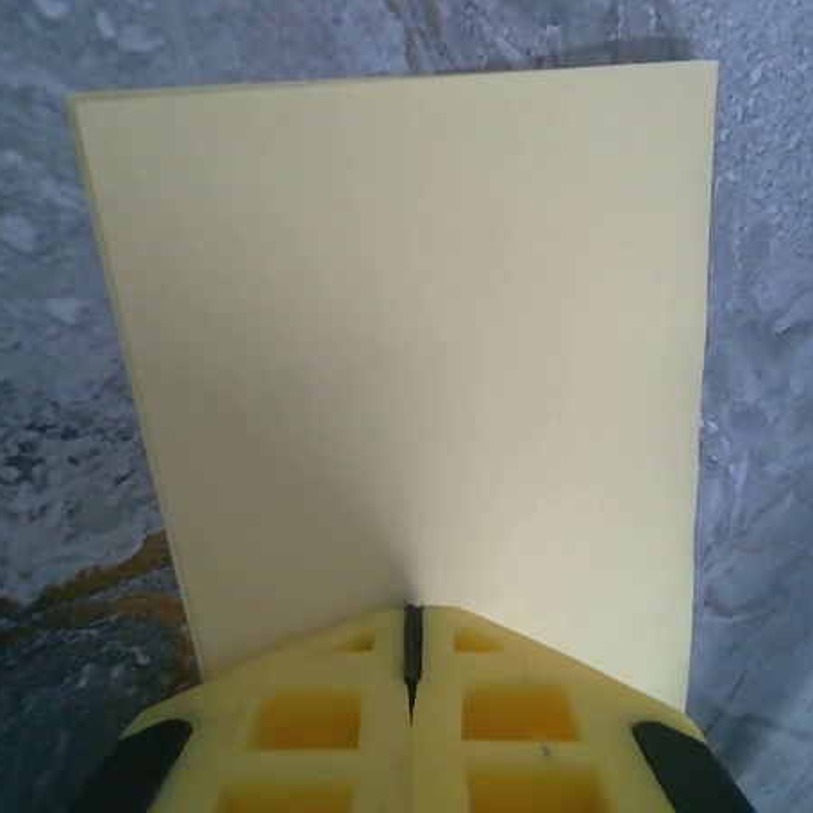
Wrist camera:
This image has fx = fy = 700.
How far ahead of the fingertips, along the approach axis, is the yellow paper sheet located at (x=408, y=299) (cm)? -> 1.0
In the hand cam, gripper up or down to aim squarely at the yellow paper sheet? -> up
